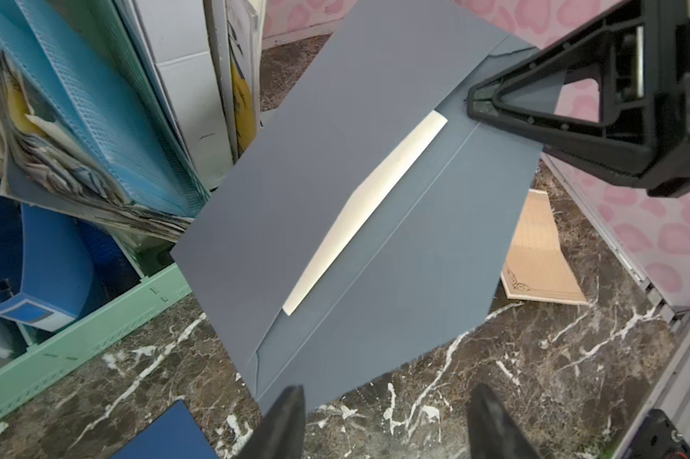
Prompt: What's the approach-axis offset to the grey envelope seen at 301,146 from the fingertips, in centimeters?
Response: 13.3cm or so.

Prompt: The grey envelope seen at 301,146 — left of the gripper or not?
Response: yes

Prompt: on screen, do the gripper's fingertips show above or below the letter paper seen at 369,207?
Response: In the photo, the gripper's fingertips are below the letter paper seen at 369,207.

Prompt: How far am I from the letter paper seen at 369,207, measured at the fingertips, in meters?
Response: Close to 0.100m.

